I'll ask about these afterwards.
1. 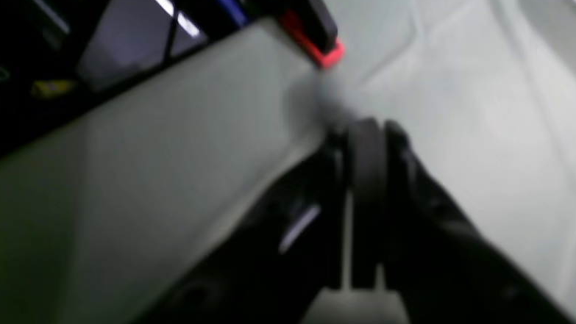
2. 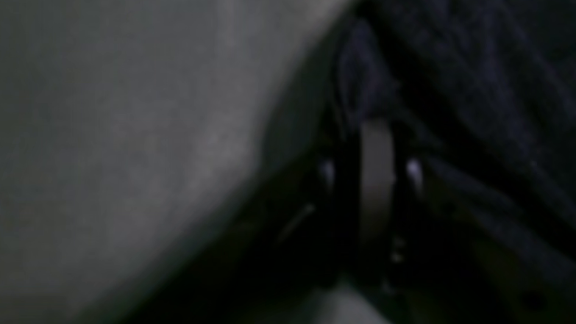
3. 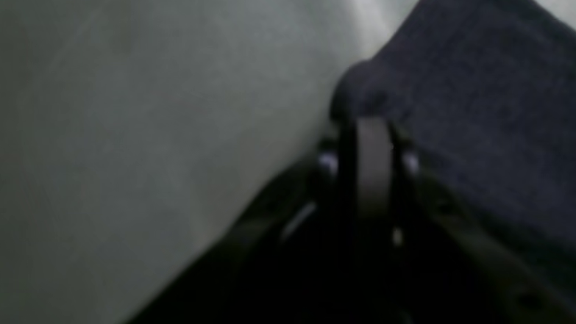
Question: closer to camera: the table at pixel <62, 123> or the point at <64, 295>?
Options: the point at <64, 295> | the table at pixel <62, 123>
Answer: the point at <64, 295>

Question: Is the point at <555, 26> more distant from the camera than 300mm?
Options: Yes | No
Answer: No

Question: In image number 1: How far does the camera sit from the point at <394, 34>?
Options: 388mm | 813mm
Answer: 388mm

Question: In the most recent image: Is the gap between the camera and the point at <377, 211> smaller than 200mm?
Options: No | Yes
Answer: Yes

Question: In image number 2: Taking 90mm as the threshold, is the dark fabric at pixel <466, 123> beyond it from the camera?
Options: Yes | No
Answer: Yes

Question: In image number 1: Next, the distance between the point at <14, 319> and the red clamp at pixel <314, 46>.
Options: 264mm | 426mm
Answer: 264mm

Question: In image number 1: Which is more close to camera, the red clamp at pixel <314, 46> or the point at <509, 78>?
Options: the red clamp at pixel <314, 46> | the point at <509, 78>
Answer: the red clamp at pixel <314, 46>

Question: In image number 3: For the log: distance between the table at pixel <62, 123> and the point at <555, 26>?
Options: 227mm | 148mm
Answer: 227mm

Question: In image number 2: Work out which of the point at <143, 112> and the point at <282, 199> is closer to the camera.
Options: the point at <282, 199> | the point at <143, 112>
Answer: the point at <282, 199>

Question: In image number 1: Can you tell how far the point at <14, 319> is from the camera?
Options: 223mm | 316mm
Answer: 223mm

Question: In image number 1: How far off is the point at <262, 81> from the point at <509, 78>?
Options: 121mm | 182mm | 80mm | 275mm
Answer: 275mm

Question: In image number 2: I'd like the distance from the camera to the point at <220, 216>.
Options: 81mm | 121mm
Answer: 121mm

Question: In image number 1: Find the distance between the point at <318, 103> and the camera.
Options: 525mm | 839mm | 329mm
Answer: 329mm

